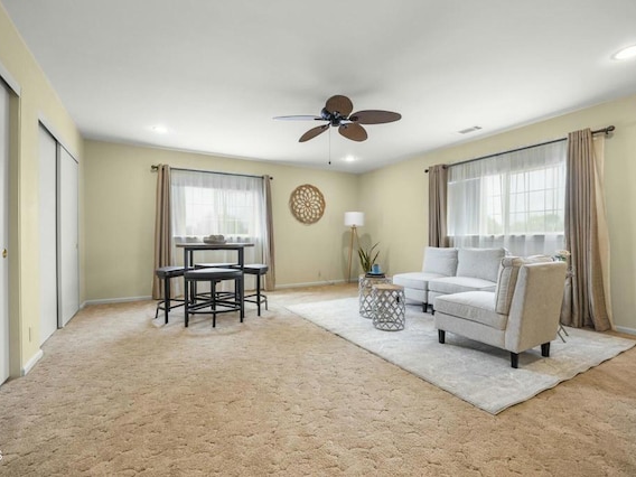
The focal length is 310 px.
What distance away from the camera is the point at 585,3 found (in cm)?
198

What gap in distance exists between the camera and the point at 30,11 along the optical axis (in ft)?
6.42

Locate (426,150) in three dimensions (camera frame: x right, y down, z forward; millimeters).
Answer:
(1854, -1511, 5297)

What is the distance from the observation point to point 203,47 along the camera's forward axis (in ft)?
7.74

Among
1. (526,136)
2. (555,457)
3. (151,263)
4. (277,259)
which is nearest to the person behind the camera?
(555,457)

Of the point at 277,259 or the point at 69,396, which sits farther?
the point at 277,259

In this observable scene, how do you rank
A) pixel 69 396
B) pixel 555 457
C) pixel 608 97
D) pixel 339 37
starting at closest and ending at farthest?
pixel 555 457 < pixel 69 396 < pixel 339 37 < pixel 608 97

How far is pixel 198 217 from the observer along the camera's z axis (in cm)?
520

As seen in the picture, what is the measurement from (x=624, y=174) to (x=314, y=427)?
4.05 metres

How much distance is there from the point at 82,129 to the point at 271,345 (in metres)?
3.86

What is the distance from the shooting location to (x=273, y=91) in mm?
3064

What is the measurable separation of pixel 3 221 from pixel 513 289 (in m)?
3.62

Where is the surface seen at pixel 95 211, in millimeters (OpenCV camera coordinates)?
(-3309, -409, 4493)

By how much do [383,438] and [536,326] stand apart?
5.45 feet

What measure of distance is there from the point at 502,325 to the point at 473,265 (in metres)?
1.96

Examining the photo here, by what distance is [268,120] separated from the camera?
3.83 m

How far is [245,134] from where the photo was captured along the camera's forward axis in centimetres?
436

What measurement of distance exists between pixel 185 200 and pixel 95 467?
14.1ft

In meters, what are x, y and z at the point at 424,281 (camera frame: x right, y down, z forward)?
(1.45, 0.58, 4.18)

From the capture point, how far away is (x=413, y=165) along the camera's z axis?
5710 mm

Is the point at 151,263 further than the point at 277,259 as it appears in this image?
No

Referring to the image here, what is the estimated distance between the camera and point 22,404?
1785 millimetres
